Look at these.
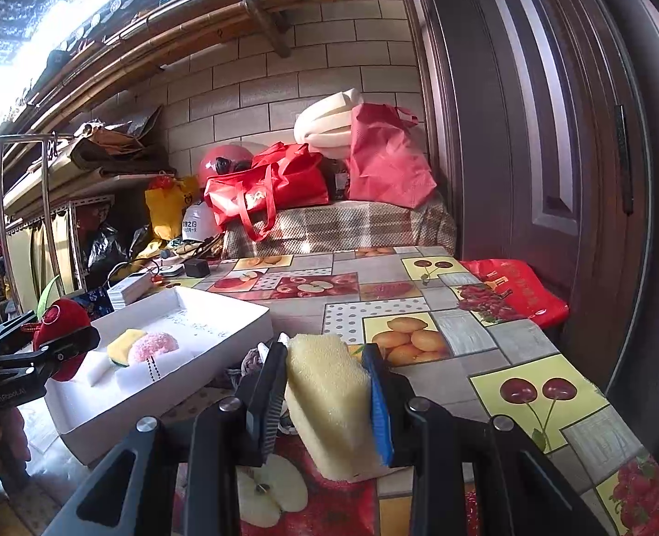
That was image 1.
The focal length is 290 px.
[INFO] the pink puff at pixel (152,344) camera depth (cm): 25.7
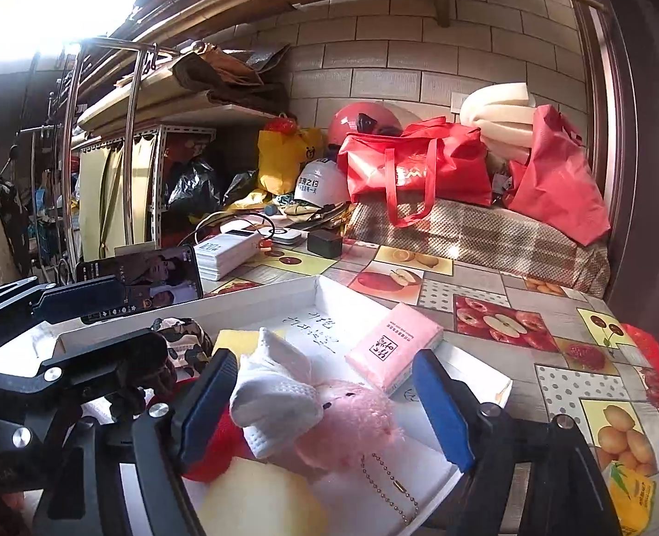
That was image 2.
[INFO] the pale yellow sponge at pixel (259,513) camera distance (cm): 8.5
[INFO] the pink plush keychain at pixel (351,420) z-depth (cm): 13.3
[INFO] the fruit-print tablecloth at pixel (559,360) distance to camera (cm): 25.8
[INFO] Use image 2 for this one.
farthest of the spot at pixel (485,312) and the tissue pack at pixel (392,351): spot at pixel (485,312)
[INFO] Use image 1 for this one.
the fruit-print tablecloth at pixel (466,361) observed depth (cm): 27.7
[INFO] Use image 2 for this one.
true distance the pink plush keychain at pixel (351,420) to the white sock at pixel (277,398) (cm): 4.6
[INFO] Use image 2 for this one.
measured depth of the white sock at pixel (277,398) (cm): 11.3
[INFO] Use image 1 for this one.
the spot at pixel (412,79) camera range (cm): 100.6
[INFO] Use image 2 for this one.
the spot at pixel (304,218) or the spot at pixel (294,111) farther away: spot at pixel (294,111)
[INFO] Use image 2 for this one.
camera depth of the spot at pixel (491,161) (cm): 72.2
